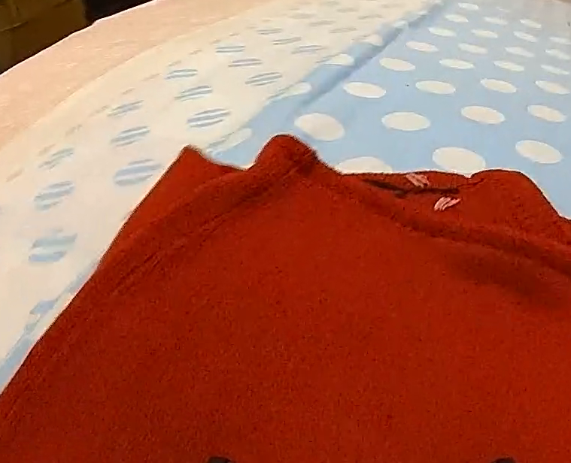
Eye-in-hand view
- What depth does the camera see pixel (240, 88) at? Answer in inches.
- 14.3 inches
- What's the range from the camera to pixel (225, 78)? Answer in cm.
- 38.5 centimetres
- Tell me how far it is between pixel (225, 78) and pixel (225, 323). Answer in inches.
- 11.4 inches
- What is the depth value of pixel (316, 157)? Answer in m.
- 0.217 metres
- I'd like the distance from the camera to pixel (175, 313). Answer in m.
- 0.152 metres
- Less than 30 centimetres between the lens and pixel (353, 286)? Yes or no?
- yes
